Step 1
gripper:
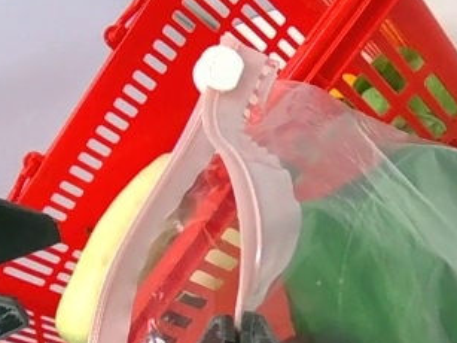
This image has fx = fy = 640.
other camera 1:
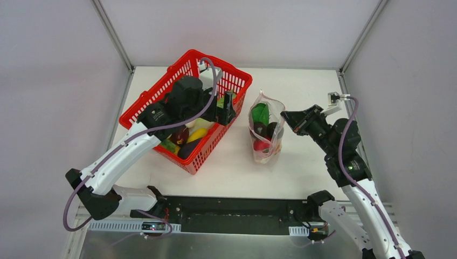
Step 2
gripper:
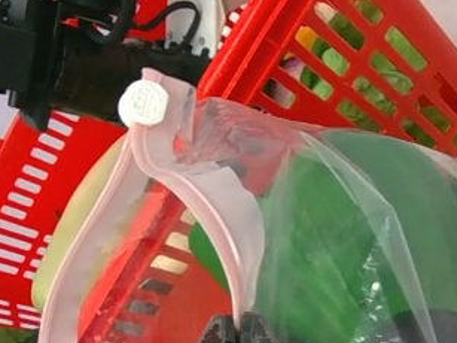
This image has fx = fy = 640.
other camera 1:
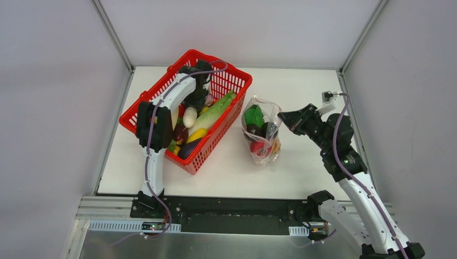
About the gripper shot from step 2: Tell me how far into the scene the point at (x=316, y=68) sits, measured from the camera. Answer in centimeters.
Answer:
Looking through the camera, the point at (x=316, y=68) is about 33.5 centimeters away.
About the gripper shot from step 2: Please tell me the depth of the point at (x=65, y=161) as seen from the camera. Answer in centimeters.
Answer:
Along the camera's viewing axis, the point at (x=65, y=161) is 61.1 centimeters out.
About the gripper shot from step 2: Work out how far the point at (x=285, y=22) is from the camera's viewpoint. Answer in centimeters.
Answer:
The camera sees the point at (x=285, y=22) at a depth of 31.1 centimeters.
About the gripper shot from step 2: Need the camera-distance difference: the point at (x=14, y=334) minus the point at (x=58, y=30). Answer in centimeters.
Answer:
The depth of the point at (x=14, y=334) exceeds that of the point at (x=58, y=30) by 11.8 centimeters.
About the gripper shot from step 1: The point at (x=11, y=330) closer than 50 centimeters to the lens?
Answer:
Yes.
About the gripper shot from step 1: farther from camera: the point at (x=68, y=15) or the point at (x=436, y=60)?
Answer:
Comparing the point at (x=436, y=60) and the point at (x=68, y=15), the more distant object is the point at (x=68, y=15).
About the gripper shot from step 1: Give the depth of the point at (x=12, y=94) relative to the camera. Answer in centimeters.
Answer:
From where the picture was taken, the point at (x=12, y=94) is about 87.9 centimeters away.
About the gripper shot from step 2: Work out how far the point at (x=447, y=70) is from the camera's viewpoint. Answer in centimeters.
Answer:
Along the camera's viewing axis, the point at (x=447, y=70) is 39.3 centimeters out.
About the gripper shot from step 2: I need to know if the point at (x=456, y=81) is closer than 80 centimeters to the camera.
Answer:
Yes.
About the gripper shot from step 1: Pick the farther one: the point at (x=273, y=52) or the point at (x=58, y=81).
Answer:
Looking at the point at (x=273, y=52) and the point at (x=58, y=81), the one further back is the point at (x=58, y=81).
